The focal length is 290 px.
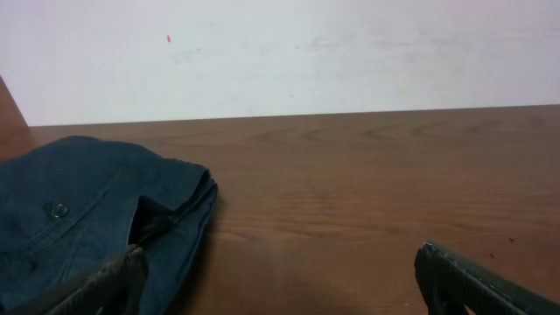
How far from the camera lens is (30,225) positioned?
25.2 cm

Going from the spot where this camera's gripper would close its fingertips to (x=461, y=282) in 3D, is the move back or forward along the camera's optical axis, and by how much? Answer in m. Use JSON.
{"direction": "back", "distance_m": 0.023}

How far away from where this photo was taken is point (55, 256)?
0.219 meters

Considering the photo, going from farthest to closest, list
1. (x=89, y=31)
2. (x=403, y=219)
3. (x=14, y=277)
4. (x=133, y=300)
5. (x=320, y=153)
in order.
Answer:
(x=89, y=31), (x=320, y=153), (x=403, y=219), (x=14, y=277), (x=133, y=300)

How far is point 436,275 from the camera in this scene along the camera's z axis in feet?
0.275

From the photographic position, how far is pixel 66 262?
8.18 inches

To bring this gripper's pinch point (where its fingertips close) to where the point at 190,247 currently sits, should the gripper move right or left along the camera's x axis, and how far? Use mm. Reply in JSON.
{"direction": "left", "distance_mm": 82}

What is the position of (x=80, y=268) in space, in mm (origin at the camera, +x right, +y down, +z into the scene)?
(-146, 80, 203)

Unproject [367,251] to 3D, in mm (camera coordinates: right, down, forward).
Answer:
(91, 100, 301)

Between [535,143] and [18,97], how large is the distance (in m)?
1.001

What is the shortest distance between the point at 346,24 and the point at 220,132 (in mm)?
317

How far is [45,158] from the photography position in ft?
1.056

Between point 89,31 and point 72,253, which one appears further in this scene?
point 89,31

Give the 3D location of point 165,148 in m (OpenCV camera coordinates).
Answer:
(-0.211, -0.017, 0.513)

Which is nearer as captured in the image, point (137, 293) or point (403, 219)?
point (137, 293)

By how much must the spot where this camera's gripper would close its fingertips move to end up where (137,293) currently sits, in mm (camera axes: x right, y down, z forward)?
(-45, 10, -5)

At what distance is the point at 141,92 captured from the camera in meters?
0.591

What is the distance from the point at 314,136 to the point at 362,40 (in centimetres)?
21.1

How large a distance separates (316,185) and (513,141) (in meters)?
0.371

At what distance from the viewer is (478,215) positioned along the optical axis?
340mm

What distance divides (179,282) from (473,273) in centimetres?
21.7

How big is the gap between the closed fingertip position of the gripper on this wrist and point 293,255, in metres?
0.218

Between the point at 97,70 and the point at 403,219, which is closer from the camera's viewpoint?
the point at 403,219

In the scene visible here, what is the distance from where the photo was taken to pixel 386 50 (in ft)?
1.823

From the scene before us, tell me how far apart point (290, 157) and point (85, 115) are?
1.563 ft

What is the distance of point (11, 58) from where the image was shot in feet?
1.823

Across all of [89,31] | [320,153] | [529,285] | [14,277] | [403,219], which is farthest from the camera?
[89,31]
